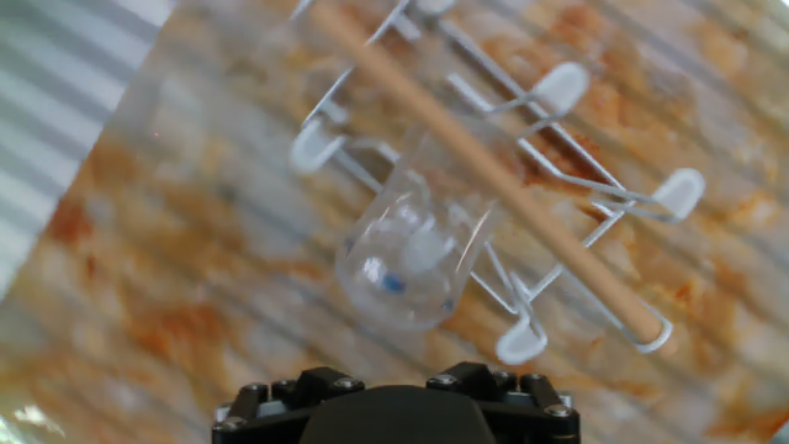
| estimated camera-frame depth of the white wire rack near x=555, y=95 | 11.0 inches. |
